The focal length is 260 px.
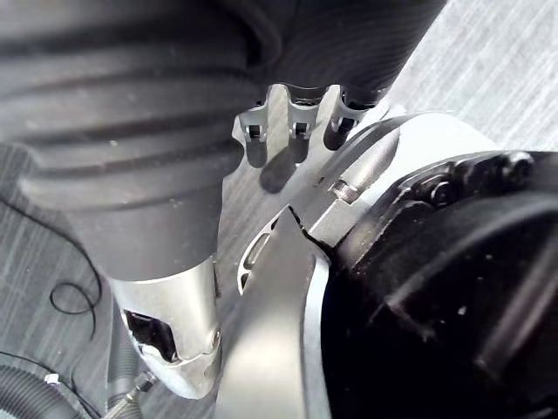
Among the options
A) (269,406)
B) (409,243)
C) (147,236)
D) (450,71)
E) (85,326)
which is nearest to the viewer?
(147,236)

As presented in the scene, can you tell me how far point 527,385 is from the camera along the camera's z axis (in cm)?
6.6

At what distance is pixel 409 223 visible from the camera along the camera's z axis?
0.091 meters

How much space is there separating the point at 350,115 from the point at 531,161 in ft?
0.238

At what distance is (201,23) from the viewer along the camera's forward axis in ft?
0.122

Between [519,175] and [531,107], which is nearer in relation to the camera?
[519,175]

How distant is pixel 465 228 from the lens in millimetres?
75

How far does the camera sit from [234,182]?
55.7 centimetres

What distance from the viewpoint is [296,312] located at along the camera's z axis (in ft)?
0.251

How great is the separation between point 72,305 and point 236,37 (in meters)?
0.780

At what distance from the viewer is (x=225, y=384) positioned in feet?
0.299

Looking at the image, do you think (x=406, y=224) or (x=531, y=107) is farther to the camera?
(x=531, y=107)

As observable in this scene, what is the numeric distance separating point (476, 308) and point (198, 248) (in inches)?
2.96

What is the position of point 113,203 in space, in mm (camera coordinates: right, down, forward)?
(-23, -2, 39)

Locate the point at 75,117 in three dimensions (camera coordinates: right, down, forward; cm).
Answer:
(-2.5, -1.3, 3.3)

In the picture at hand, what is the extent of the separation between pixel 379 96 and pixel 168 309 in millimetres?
117

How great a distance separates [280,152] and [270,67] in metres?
0.485

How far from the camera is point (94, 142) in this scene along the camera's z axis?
1.37 inches

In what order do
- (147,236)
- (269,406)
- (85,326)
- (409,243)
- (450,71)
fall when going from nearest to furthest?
(147,236) → (269,406) → (409,243) → (450,71) → (85,326)

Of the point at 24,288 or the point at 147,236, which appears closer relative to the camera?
the point at 147,236

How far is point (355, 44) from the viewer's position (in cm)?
6.4

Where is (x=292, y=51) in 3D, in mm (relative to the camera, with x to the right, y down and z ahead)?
(5, -40, 62)

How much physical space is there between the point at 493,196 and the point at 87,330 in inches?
31.83
